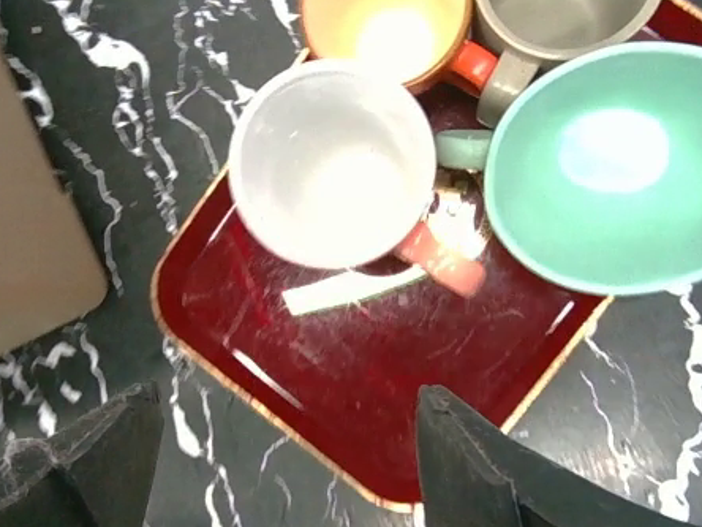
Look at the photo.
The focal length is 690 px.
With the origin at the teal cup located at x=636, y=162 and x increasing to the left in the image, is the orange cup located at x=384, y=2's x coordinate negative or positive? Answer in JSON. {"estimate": "positive"}
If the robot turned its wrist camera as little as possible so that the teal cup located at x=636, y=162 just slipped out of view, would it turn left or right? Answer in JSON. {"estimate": "left"}
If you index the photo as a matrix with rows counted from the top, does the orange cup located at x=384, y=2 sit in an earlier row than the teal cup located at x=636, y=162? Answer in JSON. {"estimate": "yes"}
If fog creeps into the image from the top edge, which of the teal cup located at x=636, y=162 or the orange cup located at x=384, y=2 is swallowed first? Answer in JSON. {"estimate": "the orange cup"}
